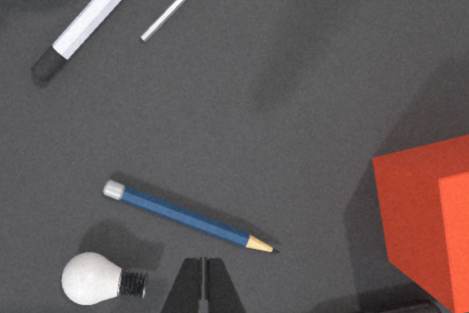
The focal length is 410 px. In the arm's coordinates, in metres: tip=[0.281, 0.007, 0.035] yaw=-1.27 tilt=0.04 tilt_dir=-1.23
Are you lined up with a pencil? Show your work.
Pencil: pixel (184, 216)
Spot straight below the gripper: (198, 216)
Offset right in the image ≈ -0.006 m
Offset up in the image ≈ 0.000 m
Image right, in the arm's axes = (cos(yaw), sin(yaw)) = (cos(-1.27), sin(-1.27)) = (0.296, -0.955)
Image up, in the arm's axes = (-sin(yaw), cos(yaw)) = (0.955, 0.296)
Move = offset right · image right + offset up · image up = -0.006 · (0.296, -0.955) + 0.000 · (0.955, 0.296) = (-0.002, 0.006) m
Goal = tip + move = (0.281, 0.007) + (-0.002, 0.006) = (0.279, 0.013) m
Distance to move = √((-0.002)² + 0.006²) = 0.006 m
Lined up (within 0.02 m)? 0.006 < 0.02, so yes
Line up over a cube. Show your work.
Cube: pixel (455, 217)
Spot straight below the gripper: (198, 216)
Offset right in the image ≈ 0.086 m
Offset up in the image ≈ 0.012 m
Image right, in the arm's axes = (cos(yaw), sin(yaw)) = (cos(-1.27), sin(-1.27)) = (0.296, -0.955)
Image up, in the arm's axes = (-sin(yaw), cos(yaw)) = (0.955, 0.296)
Move = offset right · image right + offset up · image up = 0.086 · (0.296, -0.955) + 0.012 · (0.955, 0.296) = (0.037, -0.079) m
Goal = tip + move = (0.281, 0.007) + (0.037, -0.079) = (0.318, -0.072) m
Distance to move = √(0.037² + (-0.079)²) = 0.087 m
Lined up to begin with (within 0.02 m)? 0.087 ≥ 0.02, so no
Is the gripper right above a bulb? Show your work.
Bulb: pixel (99, 279)
Spot straight below the gripper: (198, 216)
Offset right in the image ≈ -0.043 m
Offset up in the image ≈ -0.023 m
Image right, in the arm's axes = (cos(yaw), sin(yaw)) = (cos(-1.27), sin(-1.27)) = (0.296, -0.955)
Image up, in the arm's axes = (-sin(yaw), cos(yaw)) = (0.955, 0.296)
Move = offset right · image right + offset up · image up = -0.043 · (0.296, -0.955) + (-0.023) · (0.955, 0.296) = (-0.035, 0.034) m
Goal = tip + move = (0.281, 0.007) + (-0.035, 0.034) = (0.246, 0.041) m
Distance to move = √((-0.035)² + 0.034²) = 0.049 m
Lined up (within 0.02 m)? 0.049 ≥ 0.02, so no
